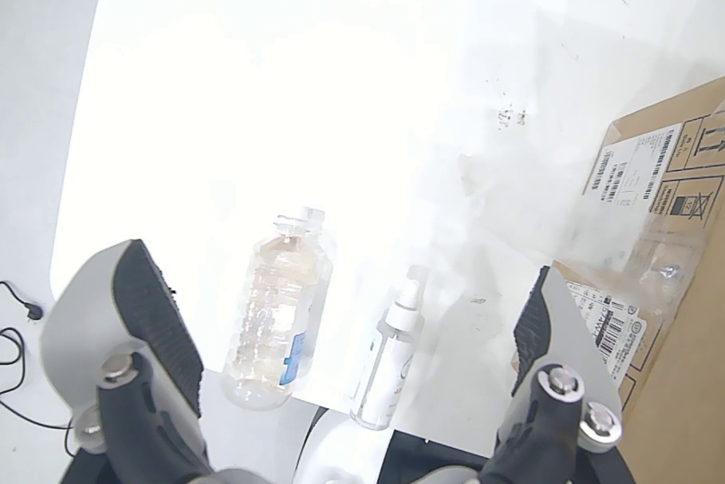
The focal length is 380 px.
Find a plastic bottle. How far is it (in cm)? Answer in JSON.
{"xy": [393, 340], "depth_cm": 33.1}
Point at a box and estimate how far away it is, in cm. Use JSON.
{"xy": [712, 314], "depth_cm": 14.3}
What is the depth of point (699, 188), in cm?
17.9
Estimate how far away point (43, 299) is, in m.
1.055
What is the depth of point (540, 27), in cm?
31.7
